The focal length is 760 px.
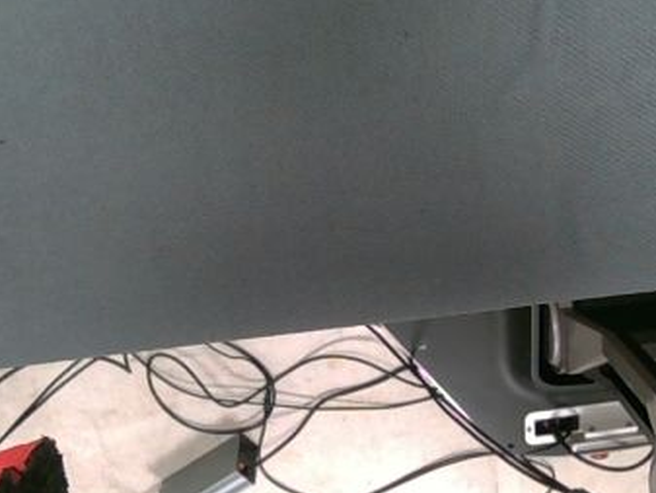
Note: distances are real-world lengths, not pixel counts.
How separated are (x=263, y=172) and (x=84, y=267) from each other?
5.4 cm

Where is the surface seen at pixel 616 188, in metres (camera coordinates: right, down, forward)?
(0.073, -0.015, 0.190)

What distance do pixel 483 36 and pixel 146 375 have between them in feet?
4.001

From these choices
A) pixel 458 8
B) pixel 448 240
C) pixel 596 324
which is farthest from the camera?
pixel 596 324

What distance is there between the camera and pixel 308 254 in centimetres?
19.7

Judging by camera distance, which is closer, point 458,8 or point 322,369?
point 458,8

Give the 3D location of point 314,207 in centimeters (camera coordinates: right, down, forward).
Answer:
(-0.3, -0.9, 19.1)

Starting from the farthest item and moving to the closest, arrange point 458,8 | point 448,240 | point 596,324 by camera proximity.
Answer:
1. point 596,324
2. point 448,240
3. point 458,8

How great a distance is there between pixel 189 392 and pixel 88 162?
3.920 feet

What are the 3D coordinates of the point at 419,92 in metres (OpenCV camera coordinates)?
(0.021, -0.035, 0.177)

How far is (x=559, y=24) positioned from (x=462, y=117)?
0.030 meters

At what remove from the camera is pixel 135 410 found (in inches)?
53.15

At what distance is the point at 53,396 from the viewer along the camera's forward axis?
132.6 centimetres

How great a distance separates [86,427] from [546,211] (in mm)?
1314

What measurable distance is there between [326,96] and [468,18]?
0.036 meters

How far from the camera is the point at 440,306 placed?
205mm

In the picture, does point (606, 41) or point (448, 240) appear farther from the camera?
point (448, 240)

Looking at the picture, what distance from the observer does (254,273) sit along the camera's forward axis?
0.199m

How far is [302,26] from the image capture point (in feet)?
0.558

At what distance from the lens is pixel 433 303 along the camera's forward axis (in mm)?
204

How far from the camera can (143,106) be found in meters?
0.178

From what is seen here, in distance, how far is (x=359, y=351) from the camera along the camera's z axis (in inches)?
50.66

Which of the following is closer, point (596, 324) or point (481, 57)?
point (481, 57)
